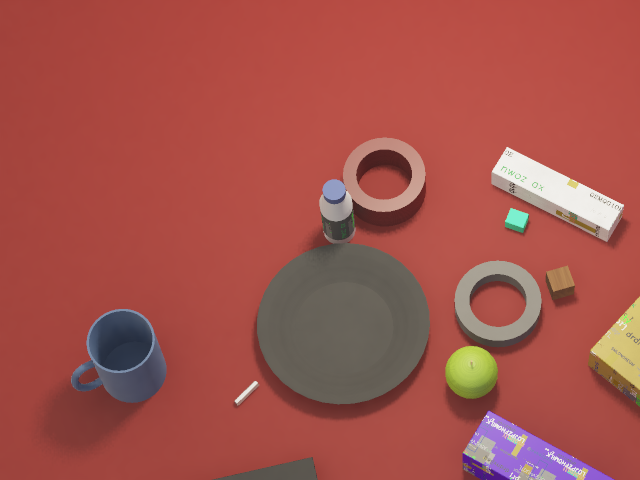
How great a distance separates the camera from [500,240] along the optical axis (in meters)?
2.761

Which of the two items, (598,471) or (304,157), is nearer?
(598,471)

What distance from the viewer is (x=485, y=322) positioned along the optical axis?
2714 millimetres

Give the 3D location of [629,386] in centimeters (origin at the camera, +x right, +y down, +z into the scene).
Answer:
(39.9, 18.9, 262.2)

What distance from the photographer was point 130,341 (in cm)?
272.9

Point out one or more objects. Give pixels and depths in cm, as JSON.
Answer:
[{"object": "box", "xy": [557, 194], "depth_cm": 274.1}]

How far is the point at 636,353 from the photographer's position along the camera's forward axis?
2624 millimetres

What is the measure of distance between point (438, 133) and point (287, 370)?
410mm

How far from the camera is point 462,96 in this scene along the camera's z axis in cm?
285.5

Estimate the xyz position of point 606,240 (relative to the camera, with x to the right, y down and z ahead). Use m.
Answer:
(0.387, 0.001, 2.746)

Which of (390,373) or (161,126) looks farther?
(161,126)

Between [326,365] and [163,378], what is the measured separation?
21.7cm

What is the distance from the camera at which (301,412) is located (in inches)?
105.47

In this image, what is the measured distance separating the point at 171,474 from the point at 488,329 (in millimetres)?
458

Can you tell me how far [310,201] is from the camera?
2.804 metres

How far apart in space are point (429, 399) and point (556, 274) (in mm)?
238

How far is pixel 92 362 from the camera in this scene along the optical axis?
8.604 ft
